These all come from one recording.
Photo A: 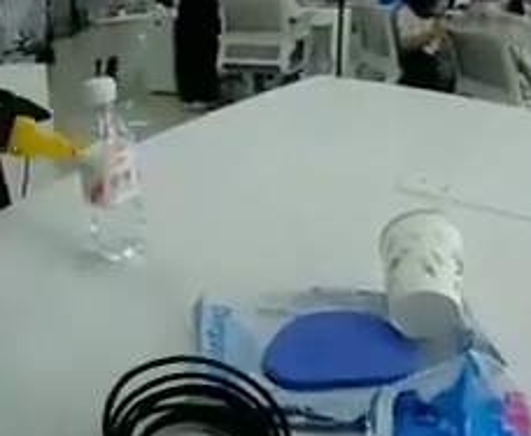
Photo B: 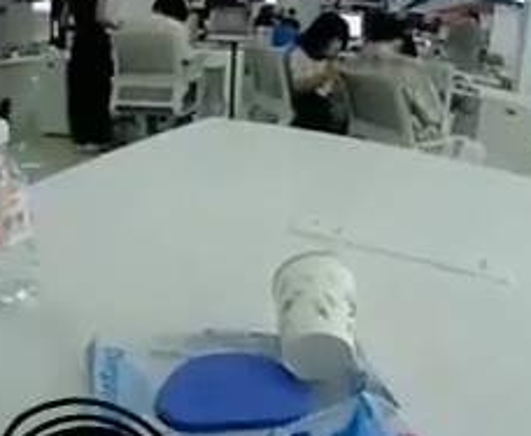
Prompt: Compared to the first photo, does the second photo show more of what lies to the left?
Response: No.

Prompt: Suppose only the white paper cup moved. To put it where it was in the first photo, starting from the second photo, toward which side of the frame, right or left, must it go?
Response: Right.

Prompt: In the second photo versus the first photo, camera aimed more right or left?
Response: Right.

